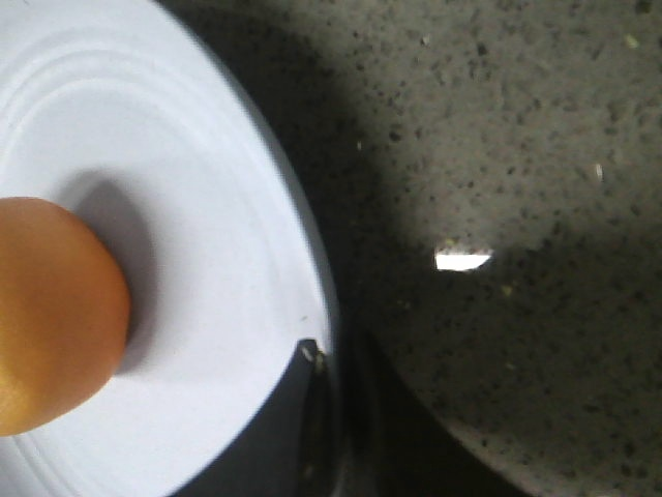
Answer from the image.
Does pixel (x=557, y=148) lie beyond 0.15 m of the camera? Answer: Nope.
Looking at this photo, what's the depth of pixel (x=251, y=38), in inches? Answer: I'd estimate 5.5 in.
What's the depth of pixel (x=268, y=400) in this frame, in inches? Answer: I'd say 3.4 in.
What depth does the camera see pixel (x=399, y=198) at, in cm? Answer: Around 12.5 cm.
